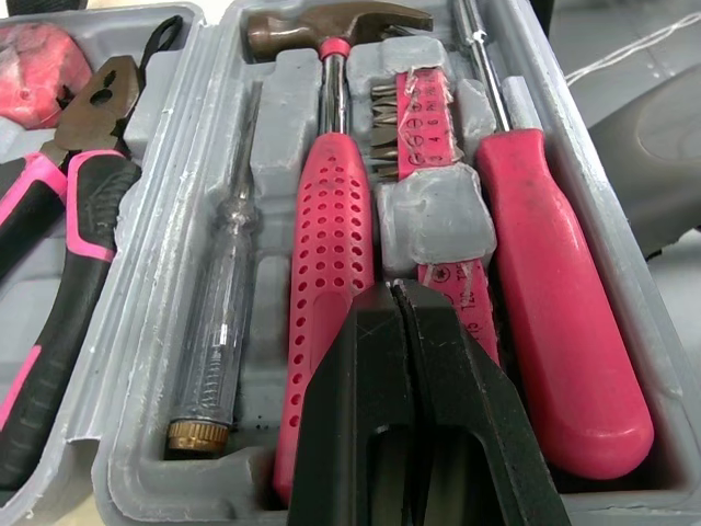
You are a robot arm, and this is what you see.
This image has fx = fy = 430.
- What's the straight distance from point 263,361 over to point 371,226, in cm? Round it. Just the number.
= 5
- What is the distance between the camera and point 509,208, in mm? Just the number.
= 112
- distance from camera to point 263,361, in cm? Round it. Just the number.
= 11
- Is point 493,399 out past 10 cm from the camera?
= no
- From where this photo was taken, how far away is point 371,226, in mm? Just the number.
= 119
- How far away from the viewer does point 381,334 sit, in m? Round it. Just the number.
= 0.07
